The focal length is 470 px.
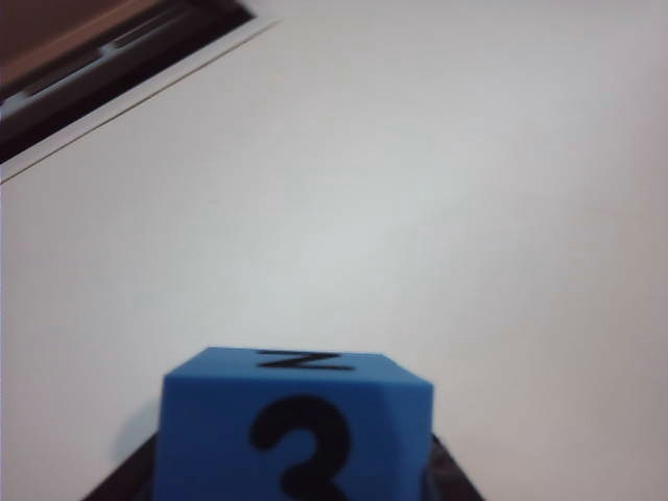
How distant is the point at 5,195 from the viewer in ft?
0.94

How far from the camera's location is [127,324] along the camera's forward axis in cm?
24.6

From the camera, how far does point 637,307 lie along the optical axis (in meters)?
0.23

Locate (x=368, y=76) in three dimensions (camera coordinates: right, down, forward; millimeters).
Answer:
(17, -114, 310)

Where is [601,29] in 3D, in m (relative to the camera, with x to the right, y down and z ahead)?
(0.171, -0.147, 0.314)

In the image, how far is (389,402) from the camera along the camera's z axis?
0.279 ft

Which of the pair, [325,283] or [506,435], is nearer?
[506,435]

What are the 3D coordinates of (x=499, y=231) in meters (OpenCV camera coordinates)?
(0.084, -0.011, 0.255)

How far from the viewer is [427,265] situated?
24.9 centimetres

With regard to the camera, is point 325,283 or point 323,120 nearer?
point 325,283

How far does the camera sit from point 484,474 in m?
0.20

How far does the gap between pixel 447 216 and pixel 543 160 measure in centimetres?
6.7

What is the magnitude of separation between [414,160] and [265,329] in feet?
0.43

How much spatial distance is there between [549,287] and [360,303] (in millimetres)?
95

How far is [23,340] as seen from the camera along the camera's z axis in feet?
0.81

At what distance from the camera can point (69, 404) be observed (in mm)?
229

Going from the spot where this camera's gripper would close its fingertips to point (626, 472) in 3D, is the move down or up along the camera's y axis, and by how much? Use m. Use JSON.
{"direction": "down", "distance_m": 0.056}

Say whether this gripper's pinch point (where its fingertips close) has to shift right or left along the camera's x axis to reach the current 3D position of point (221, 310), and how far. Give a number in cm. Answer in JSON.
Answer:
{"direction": "left", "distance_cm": 5.4}

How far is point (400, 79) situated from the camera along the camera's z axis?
1.006 feet

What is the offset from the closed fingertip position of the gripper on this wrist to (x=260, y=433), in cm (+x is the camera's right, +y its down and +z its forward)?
(-0.5, -0.6, -1.3)

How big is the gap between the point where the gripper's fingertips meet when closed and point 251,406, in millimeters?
18

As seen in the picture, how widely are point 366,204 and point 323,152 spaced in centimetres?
4.5

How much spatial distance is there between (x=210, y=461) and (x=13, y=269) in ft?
0.80

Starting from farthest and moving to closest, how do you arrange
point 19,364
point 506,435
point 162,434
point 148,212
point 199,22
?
point 199,22 → point 148,212 → point 19,364 → point 506,435 → point 162,434

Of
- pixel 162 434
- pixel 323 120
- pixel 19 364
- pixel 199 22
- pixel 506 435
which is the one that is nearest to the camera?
pixel 162 434

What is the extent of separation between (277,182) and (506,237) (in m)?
0.13

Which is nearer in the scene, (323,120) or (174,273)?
(174,273)
